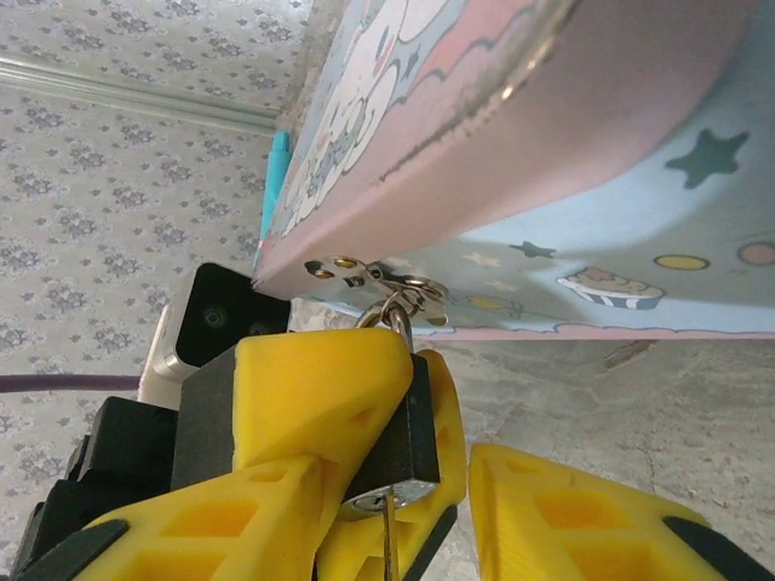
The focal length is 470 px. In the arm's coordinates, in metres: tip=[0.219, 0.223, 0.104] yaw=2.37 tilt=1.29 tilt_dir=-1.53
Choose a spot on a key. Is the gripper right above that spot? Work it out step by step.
Key: pixel (388, 545)
Spot straight below the gripper: (394, 469)
Offset right in the image ≈ -0.007 m
Offset up in the image ≈ -0.015 m
Image right, in the arm's axes = (cos(yaw), sin(yaw)) = (cos(2.37), sin(2.37)) = (-0.717, 0.697)
Image up, in the arm's axes = (-sin(yaw), cos(yaw)) = (-0.697, -0.717)
Move = offset right × image right + offset up × image up = -0.007 × (-0.717, 0.697) + (-0.015) × (-0.697, -0.717) = (0.015, 0.006) m
Target = tip + move = (0.219, 0.223) + (0.015, 0.006) = (0.234, 0.229) m
Distance to move = √(0.015² + 0.006²) = 0.016 m
Lined up (within 0.02 m)? 0.016 < 0.02, so yes
